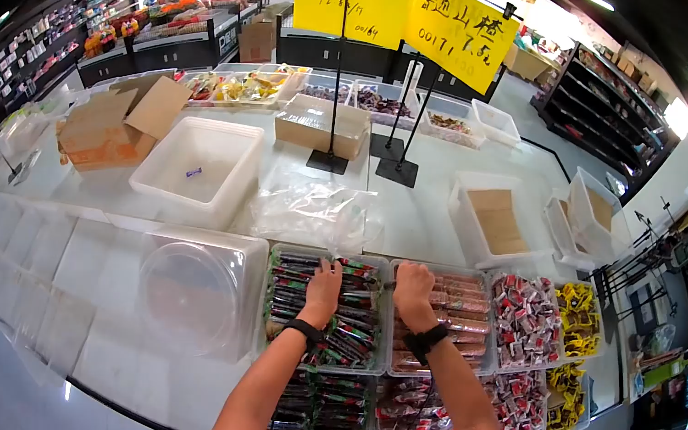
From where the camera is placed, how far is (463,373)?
354mm

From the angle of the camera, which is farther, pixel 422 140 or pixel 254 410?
pixel 422 140

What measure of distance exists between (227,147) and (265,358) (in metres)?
0.730

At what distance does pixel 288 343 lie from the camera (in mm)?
397

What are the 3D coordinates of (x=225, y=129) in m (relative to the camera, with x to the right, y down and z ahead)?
(-0.330, -0.246, 0.719)

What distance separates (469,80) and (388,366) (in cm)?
68.7

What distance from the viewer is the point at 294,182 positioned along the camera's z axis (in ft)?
2.707

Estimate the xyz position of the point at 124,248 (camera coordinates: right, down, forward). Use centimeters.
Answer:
(-73.5, 9.1, 72.8)

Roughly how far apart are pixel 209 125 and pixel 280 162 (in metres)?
0.270

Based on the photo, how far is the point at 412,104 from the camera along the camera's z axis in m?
1.351

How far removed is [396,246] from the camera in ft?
2.571

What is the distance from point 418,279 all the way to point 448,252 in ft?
1.155

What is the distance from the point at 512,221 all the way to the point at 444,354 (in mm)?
684

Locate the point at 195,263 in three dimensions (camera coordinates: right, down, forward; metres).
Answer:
(-0.290, 0.089, 0.491)

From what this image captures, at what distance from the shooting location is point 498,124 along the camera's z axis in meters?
1.469

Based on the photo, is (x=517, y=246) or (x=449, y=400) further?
(x=517, y=246)

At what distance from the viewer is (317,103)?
971 millimetres

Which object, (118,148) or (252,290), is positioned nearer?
(252,290)

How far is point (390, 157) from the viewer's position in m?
0.998

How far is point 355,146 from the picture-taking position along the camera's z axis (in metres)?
0.926

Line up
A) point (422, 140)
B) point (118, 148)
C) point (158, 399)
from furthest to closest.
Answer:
point (422, 140), point (118, 148), point (158, 399)

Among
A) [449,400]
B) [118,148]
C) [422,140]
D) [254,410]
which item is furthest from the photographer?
[422,140]

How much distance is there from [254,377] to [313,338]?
13.9 centimetres
